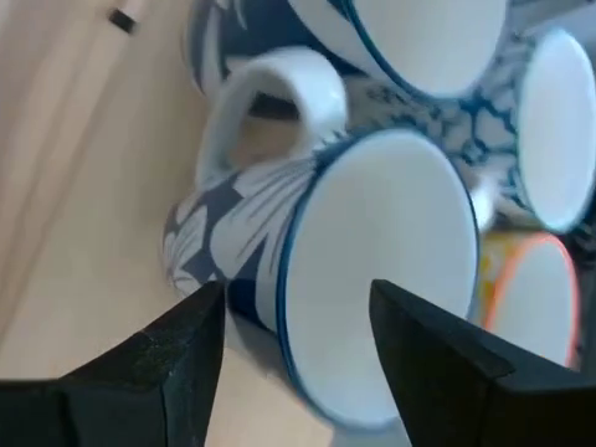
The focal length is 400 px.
Swiping the cup at (530,262) away from the gripper: left or right, from the camera's view?
A) right
B) left
Answer:
A) right
Is the claim 'the mug at (519,130) is not on the left side of the photo' correct?
A) no
B) yes
Answer:
B) yes
